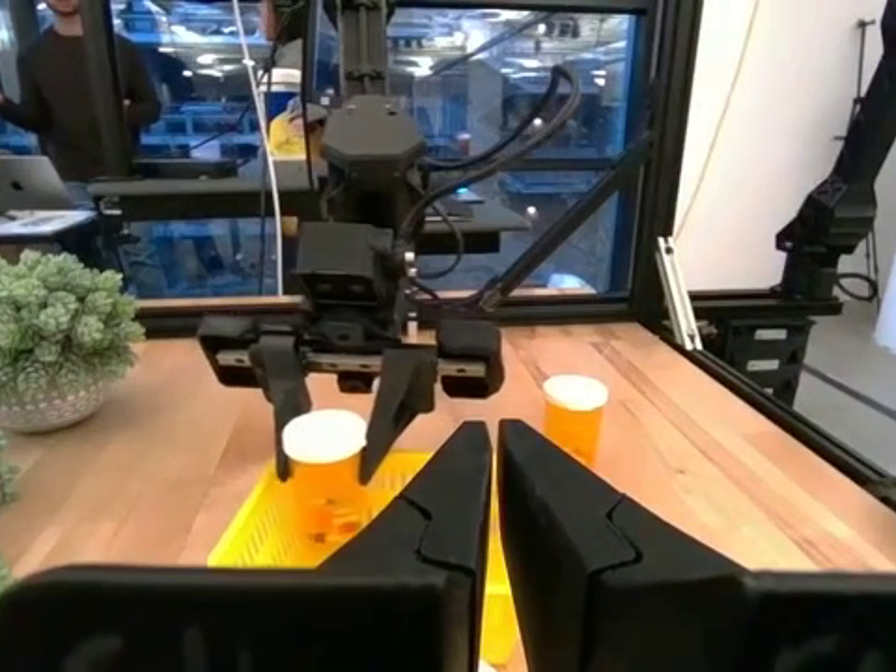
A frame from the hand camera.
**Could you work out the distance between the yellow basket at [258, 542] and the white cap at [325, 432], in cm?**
6.5 cm

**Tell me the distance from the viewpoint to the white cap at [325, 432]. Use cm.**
32.8 cm

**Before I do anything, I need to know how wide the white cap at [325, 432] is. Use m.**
0.044 m

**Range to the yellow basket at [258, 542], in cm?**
29.5 cm

